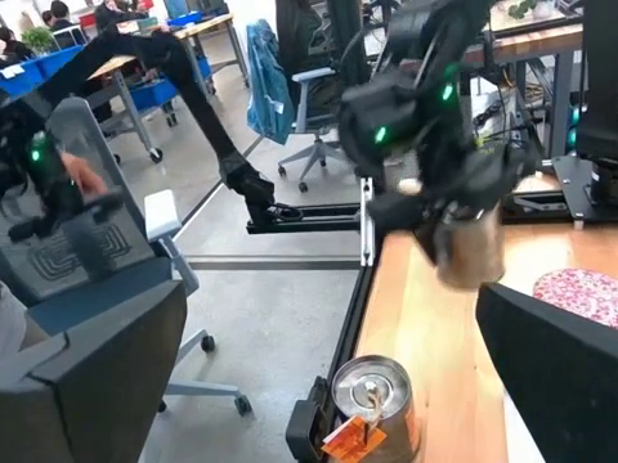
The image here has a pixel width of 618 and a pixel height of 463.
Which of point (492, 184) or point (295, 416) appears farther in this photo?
point (295, 416)

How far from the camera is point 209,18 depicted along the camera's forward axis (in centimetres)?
511.7

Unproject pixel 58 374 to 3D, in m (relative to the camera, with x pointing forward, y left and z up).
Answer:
(0.059, 0.036, -0.021)

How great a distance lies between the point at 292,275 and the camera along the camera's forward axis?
213.5 cm

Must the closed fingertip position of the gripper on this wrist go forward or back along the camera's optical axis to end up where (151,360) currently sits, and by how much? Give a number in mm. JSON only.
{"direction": "back", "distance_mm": 24}

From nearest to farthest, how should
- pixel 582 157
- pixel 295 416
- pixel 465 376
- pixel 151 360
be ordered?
1. pixel 151 360
2. pixel 295 416
3. pixel 465 376
4. pixel 582 157

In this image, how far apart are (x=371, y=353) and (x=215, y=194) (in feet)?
9.250

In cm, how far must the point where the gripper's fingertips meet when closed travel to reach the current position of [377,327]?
49.7

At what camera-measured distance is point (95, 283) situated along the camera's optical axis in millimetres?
1418

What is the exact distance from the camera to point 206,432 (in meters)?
1.468

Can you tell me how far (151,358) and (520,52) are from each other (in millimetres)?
1958

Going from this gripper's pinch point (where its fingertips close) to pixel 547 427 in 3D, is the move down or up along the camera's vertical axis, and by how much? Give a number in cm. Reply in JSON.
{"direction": "down", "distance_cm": 2.1}

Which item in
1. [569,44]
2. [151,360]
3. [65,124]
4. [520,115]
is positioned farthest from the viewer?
[520,115]

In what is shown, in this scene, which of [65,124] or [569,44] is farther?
[569,44]

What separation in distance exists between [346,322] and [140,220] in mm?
1024

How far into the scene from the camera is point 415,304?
607 mm

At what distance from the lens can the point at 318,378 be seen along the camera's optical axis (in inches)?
19.06

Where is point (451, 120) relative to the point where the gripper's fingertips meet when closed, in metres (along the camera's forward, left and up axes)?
(0.285, -0.125, 0.122)

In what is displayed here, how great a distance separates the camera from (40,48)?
3331mm

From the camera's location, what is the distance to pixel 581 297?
0.989 ft

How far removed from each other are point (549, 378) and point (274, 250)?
230.3 centimetres

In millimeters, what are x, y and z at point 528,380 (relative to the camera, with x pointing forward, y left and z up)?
(89, -46, -31)

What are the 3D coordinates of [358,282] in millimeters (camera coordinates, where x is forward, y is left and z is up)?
(671, -78, -81)

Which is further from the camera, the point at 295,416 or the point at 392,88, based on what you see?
the point at 295,416

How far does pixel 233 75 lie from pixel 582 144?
5.618 m

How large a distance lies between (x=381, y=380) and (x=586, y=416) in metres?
0.351

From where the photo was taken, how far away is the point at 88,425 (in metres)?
0.065
